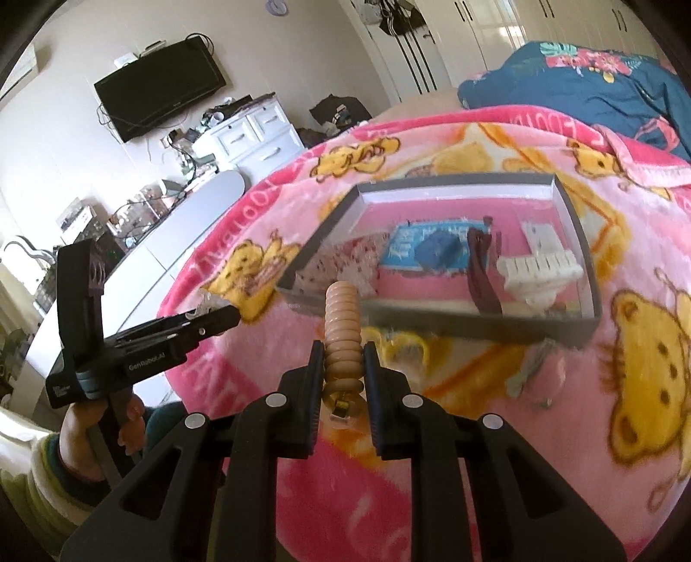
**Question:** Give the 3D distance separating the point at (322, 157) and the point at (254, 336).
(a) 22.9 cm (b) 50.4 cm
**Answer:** (b) 50.4 cm

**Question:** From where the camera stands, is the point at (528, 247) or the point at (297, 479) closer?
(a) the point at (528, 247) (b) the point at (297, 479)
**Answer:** (b) the point at (297, 479)

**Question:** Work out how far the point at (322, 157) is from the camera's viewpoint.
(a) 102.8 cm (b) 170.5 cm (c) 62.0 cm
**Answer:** (c) 62.0 cm

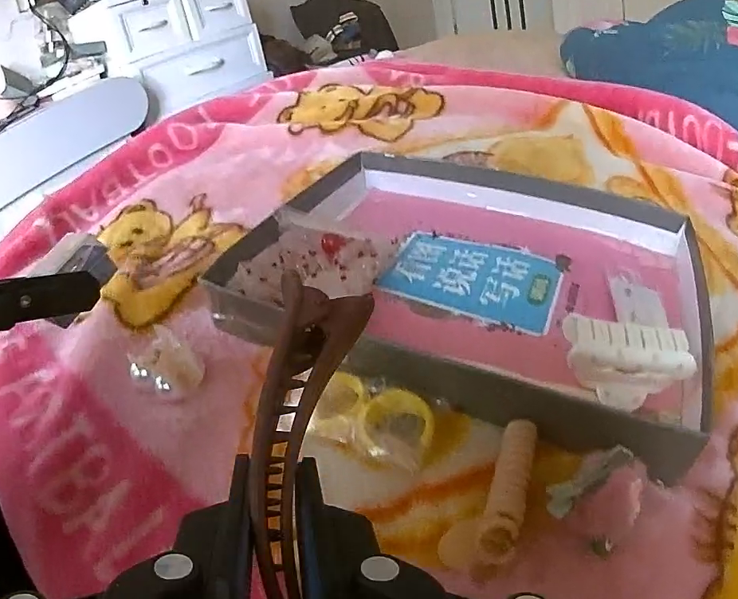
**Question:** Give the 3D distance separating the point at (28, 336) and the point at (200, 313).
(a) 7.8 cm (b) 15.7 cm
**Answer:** (b) 15.7 cm

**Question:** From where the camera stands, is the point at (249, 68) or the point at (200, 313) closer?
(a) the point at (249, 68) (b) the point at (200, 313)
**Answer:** (b) the point at (200, 313)

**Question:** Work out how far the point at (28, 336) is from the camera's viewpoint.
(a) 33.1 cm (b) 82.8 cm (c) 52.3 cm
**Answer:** (a) 33.1 cm

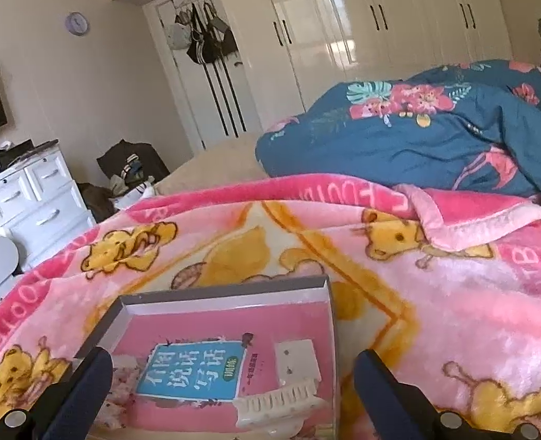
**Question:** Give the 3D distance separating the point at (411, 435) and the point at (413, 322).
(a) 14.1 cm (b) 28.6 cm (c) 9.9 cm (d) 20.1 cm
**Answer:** (b) 28.6 cm

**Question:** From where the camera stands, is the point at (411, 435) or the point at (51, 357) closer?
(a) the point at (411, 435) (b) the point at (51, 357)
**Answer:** (a) the point at (411, 435)

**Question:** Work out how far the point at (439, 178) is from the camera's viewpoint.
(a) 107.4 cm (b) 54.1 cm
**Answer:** (b) 54.1 cm

